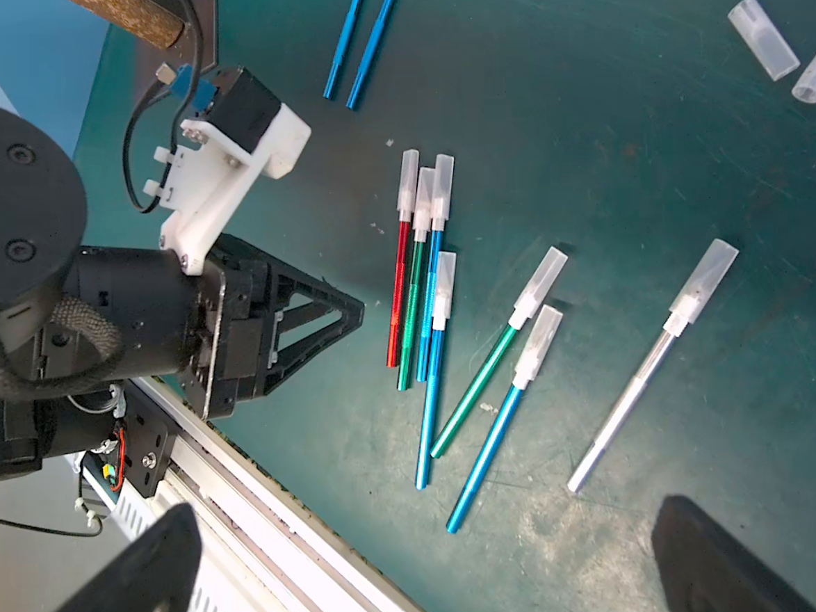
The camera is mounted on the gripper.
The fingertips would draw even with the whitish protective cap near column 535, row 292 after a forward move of 18 cm.
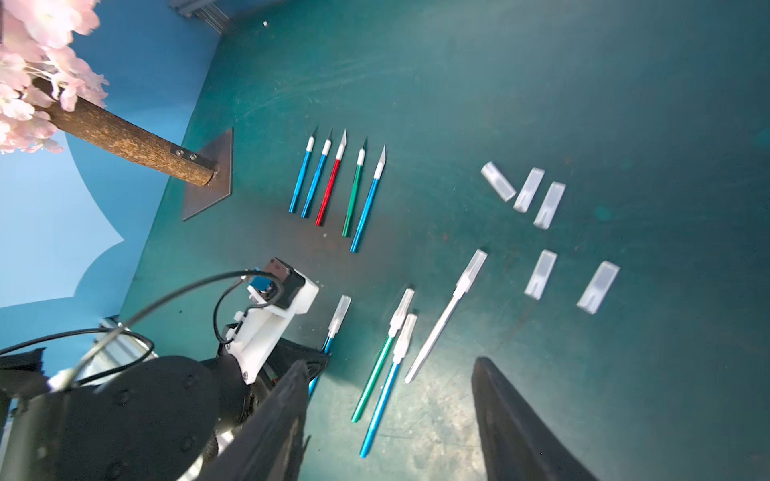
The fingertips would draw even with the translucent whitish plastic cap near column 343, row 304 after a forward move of 19 cm.
